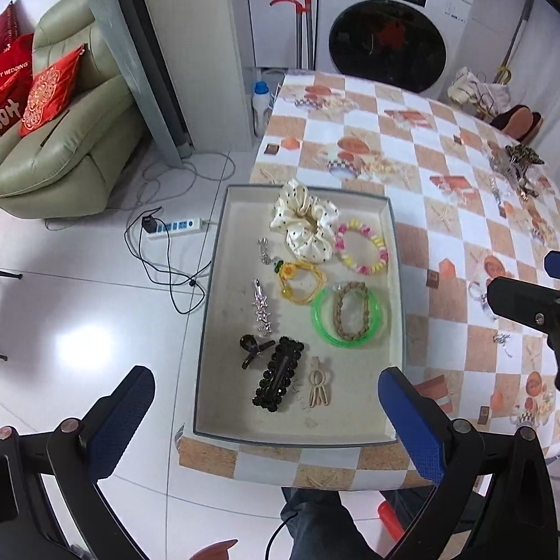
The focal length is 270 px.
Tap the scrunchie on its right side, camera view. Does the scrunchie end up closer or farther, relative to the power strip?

closer

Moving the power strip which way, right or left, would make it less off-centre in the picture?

right

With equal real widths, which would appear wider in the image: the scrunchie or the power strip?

the scrunchie

